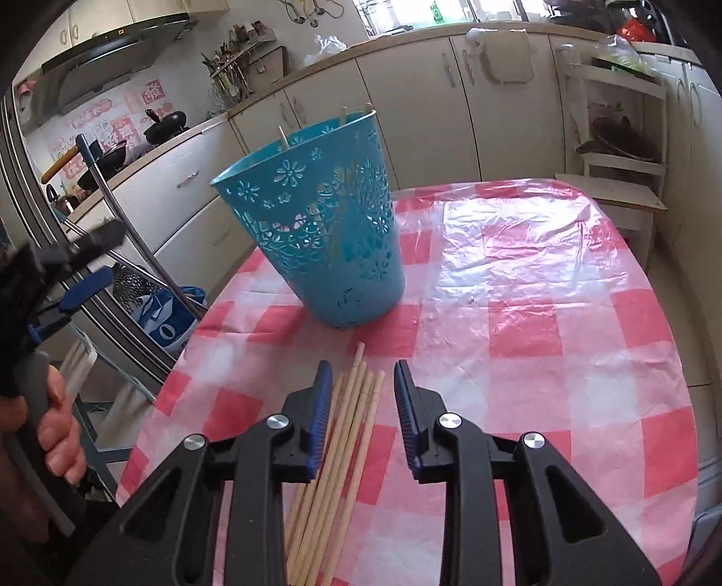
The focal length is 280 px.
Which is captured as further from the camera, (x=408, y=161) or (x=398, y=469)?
(x=408, y=161)

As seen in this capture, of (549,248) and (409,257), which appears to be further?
(409,257)

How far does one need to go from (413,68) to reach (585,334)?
3.475 ft

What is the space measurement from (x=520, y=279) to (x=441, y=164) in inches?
39.04

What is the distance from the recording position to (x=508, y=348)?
17.8cm

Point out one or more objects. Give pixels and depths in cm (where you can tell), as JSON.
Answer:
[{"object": "red-and-white checked tablecloth", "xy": [542, 316], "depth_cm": 18.3}, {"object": "white shelf rack", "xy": [623, 162]}, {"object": "teal cut-out plastic cup", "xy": [325, 235], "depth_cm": 17.5}]

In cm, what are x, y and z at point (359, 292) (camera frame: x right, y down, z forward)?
(-0.2, -0.7, 21.8)

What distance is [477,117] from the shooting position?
31.61 inches

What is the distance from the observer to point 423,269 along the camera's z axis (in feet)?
0.88

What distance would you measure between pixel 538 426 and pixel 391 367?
0.11 metres

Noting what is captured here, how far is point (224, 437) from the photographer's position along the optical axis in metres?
0.20

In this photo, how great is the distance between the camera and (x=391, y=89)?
2.731 feet

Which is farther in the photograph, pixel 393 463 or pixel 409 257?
pixel 409 257

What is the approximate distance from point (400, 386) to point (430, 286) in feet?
0.53

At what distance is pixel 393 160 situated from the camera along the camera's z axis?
1.08 metres

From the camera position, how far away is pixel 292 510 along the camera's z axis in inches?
5.47

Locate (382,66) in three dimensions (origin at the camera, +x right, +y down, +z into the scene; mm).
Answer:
(76, -891, 763)

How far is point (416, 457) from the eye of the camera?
0.226ft
